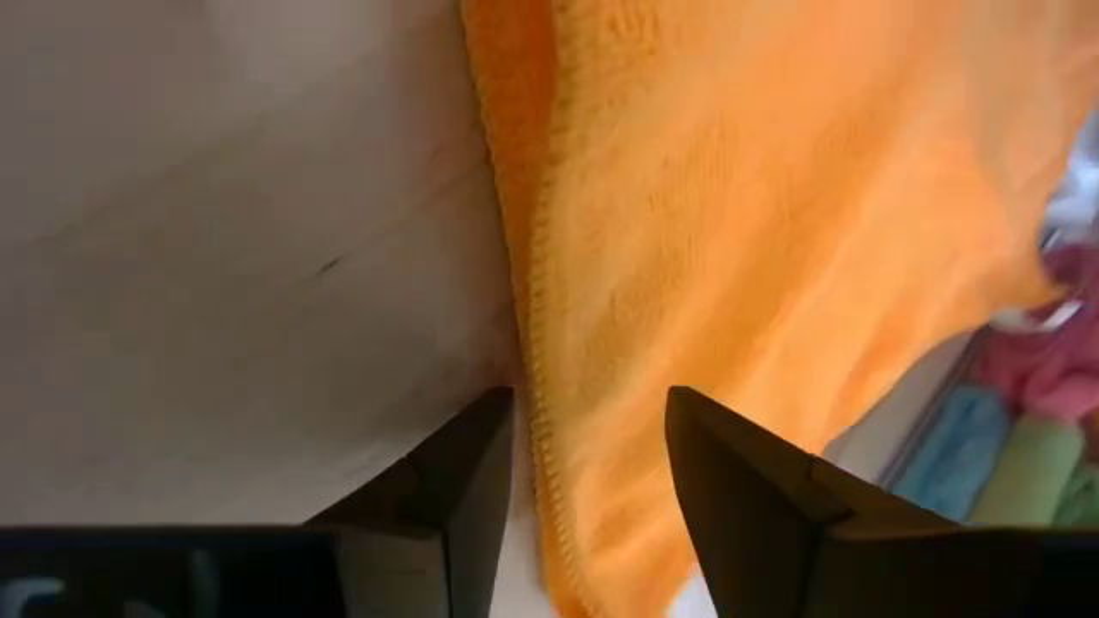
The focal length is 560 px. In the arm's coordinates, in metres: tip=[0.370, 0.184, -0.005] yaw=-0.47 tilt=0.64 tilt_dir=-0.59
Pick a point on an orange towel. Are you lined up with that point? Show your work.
Orange towel: at (780, 160)
Spot straight below the gripper: (591, 403)
Offset right in the picture ≈ 0.057 m
Offset up in the picture ≈ 0.042 m
Picture right, in the arm's axes = (cos(yaw), sin(yaw)) = (cos(-0.47), sin(-0.47)) = (0.892, -0.453)
Picture up, in the arm's axes = (-sin(yaw), cos(yaw)) = (0.453, 0.892)
Move = offset right × picture right + offset up × picture up = 0.057 × (0.892, -0.453) + 0.042 × (0.453, 0.892) = (0.070, 0.012) m
Goal = tip + move = (0.370, 0.184) + (0.070, 0.012) = (0.440, 0.196) m
Distance to move = √(0.070² + 0.012²) = 0.071 m
Lined up (within 0.02 m)? 0.071 ≥ 0.02, so no
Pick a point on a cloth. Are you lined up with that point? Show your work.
Cloth: at (952, 464)
Spot straight below the gripper: (591, 403)
Offset right in the picture ≈ 0.255 m
Offset up in the picture ≈ -0.135 m
Picture right, in the arm's axes = (cos(yaw), sin(yaw)) = (cos(-0.47), sin(-0.47)) = (0.892, -0.453)
Picture up, in the arm's axes = (-sin(yaw), cos(yaw)) = (0.453, 0.892)
Move = offset right × picture right + offset up × picture up = 0.255 × (0.892, -0.453) + (-0.135) × (0.453, 0.892) = (0.166, -0.236) m
Goal = tip + move = (0.370, 0.184) + (0.166, -0.236) = (0.536, -0.052) m
Distance to move = √(0.166² + (-0.236)²) = 0.289 m
Lined up (within 0.02 m)? 0.289 ≥ 0.02, so no
